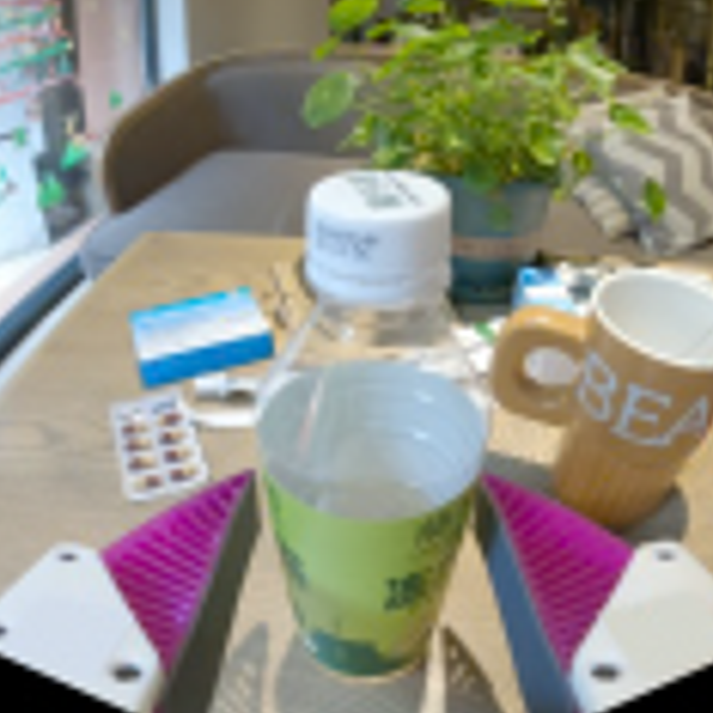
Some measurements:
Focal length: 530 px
### Give me the depth of the spot at column 143, row 112. Measure in centimeters.
111.7

### Is it the light round table at pixel column 21, row 502 or the orange-tan paper cup at pixel column 636, row 386 that's farther from the camera?
light round table

### Distance of the potted green plant at pixel column 478, row 100 from the lens, in centimeters?
37.4

### what is distance of the blue packet at pixel column 204, row 338 to the camera
Measure in centimeters.
39.1

### Can you tell how far the blister pack at pixel column 161, row 454 is from the camera, in centimeters?
33.3

### what depth is the spot at column 112, row 447 at
Measure in centimeters.
33.4

